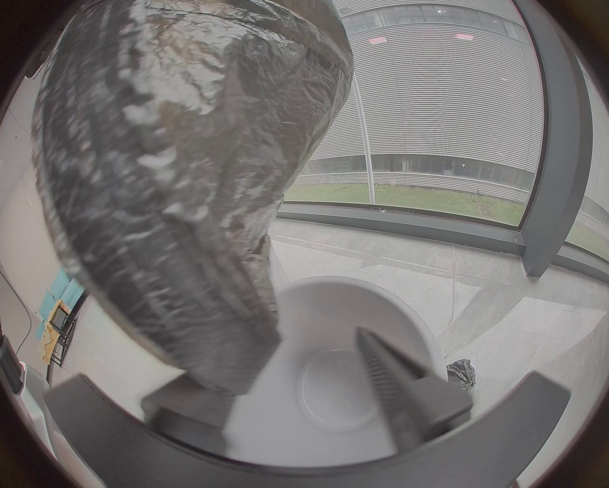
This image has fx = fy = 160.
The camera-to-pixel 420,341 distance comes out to four inches.
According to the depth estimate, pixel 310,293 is eight inches from the camera.
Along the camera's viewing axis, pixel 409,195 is nineteen inches out.
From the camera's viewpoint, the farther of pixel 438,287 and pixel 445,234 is pixel 445,234.
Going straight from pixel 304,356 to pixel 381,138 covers twenty-four inches.
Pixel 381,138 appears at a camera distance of sixteen inches.
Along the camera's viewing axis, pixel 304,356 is twelve inches out.
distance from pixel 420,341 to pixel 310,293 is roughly five inches
